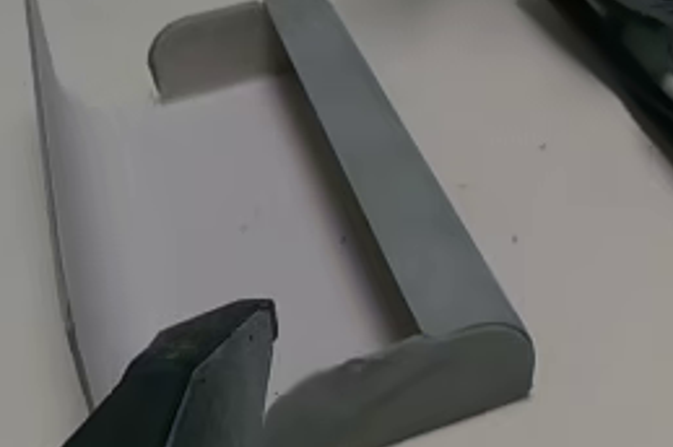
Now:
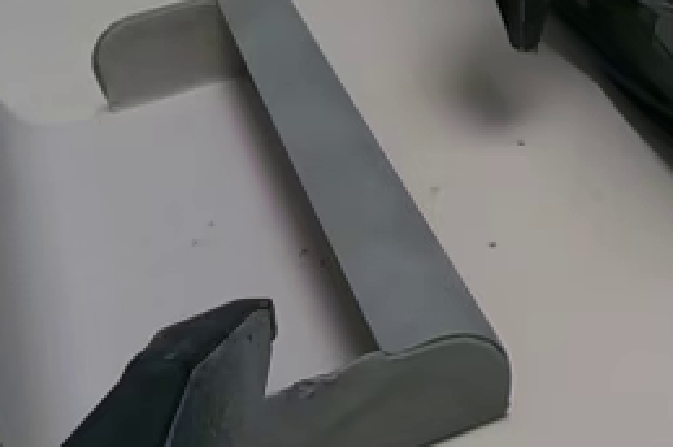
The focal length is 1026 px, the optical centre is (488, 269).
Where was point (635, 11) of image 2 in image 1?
[653, 27]
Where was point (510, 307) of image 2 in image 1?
[534, 299]
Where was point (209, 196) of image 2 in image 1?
[257, 186]
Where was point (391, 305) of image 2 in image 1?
[431, 293]
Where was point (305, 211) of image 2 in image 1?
[346, 204]
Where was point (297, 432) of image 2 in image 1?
[346, 403]
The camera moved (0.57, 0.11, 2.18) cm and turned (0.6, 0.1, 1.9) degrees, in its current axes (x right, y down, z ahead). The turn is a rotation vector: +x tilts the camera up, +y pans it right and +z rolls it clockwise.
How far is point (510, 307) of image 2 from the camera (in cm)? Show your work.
Match in image 1: (534, 299)
Lens distortion: small
Corrected for the turn = (534, 299) rotated by (-0.6, -0.1, -1.9) degrees = (533, 308)
Parallax in x = 533 − 510 = 23 px
Pixels from centre = 533 − 488 = 45 px
Depth = (focal length × move right − pixels from centre × move ahead) ÷ parallax = (1026 × 0.57 − 45 × 2.18) ÷ 23 = (584.82 − 98.1) ÷ 23 = 486.72 ÷ 23 = 21.2 cm
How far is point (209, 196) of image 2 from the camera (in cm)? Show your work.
Match in image 1: (257, 186)
Lens distortion: small
Corrected for the turn = (257, 186) rotated by (-0.6, -0.1, -1.9) degrees = (253, 205)
Parallax in x = 253 − 209 = 44 px
Pixels from centre = 253 − 488 = -235 px
Depth = (focal length × move right − pixels from centre × move ahead) ÷ parallax = (1026 × 0.57 − (-235) × 2.18) ÷ 44 = (584.82 − (-512.3)) ÷ 44 = 1097.12 ÷ 44 = 24.9 cm
